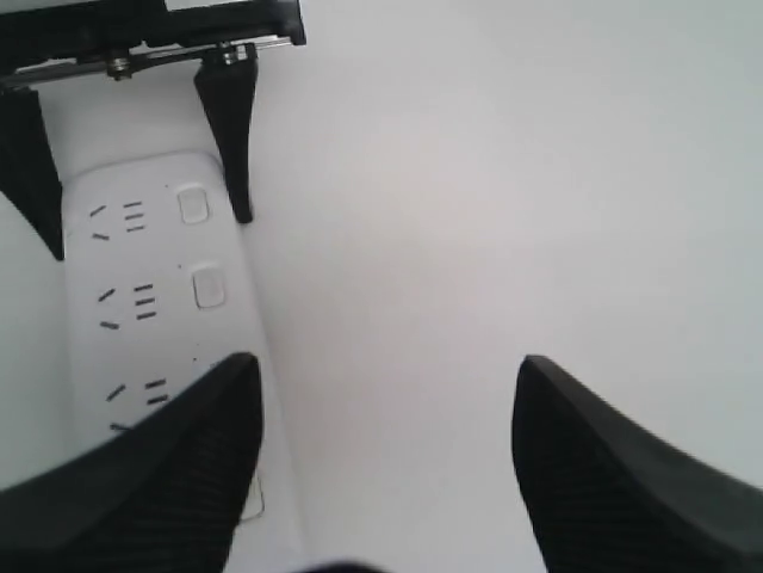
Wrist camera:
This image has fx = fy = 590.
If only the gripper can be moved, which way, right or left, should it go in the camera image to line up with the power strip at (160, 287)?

left

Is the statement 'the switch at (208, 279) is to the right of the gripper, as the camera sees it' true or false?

false

